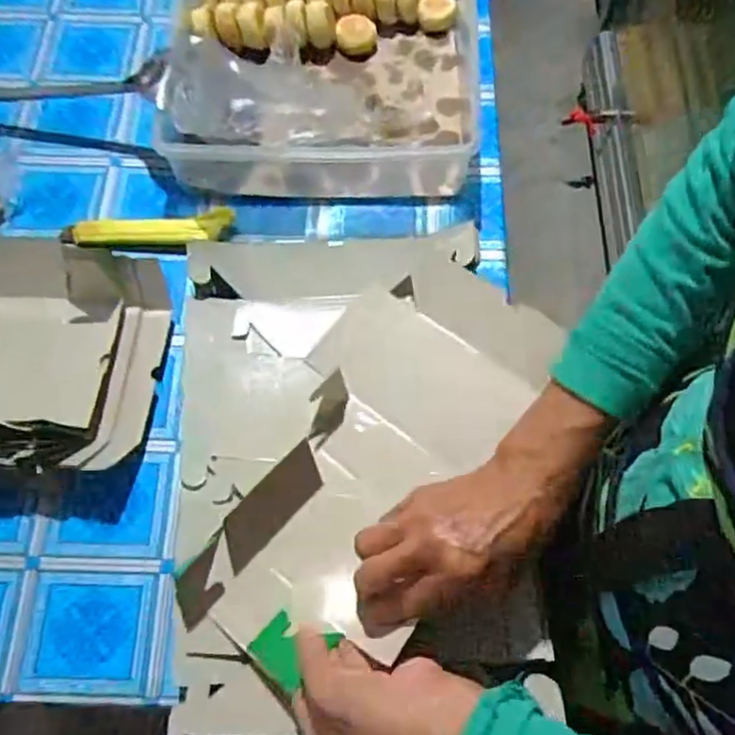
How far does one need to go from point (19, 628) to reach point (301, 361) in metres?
0.280

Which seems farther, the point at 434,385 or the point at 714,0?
the point at 714,0

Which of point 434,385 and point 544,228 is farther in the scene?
point 544,228

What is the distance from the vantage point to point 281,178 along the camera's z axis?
0.597 metres

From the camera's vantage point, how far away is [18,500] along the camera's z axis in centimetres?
49.4

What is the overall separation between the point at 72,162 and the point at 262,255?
22.3cm

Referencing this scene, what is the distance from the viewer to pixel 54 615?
1.522 ft

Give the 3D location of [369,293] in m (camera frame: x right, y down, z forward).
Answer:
(0.002, -0.061, 0.550)

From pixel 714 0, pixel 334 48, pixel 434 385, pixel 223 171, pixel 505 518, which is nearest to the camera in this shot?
pixel 505 518

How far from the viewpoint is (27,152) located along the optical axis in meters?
0.631

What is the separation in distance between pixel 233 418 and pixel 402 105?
357 millimetres

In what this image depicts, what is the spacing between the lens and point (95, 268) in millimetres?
529

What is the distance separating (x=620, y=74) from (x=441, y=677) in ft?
4.768

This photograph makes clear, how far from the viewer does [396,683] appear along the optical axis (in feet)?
1.161

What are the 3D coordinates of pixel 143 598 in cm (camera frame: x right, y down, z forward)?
(-16.2, 16.8, 46.8)

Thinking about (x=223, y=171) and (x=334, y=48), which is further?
(x=334, y=48)

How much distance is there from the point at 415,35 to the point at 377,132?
142 millimetres

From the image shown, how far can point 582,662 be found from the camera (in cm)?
42.4

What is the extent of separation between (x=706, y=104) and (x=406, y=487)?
4.443ft

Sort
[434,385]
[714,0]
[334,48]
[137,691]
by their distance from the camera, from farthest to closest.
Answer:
1. [714,0]
2. [334,48]
3. [434,385]
4. [137,691]

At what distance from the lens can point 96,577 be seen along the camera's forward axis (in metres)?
0.476

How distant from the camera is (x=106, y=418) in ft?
1.630

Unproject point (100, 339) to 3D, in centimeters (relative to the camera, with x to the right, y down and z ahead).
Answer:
(-21.6, -2.2, 53.5)
